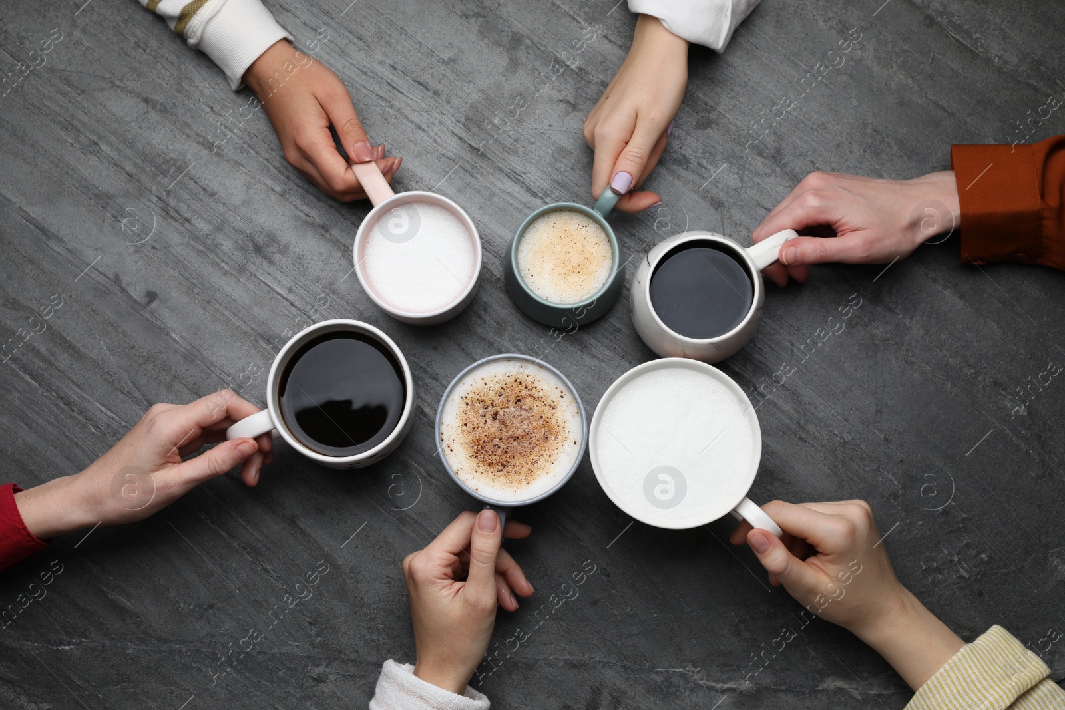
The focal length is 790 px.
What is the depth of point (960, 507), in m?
0.56
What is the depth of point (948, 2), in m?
0.58
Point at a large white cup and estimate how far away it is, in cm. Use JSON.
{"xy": [671, 458], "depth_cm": 49.1}
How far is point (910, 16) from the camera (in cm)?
57.5
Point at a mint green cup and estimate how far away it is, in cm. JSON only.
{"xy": [578, 308], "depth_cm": 51.2}
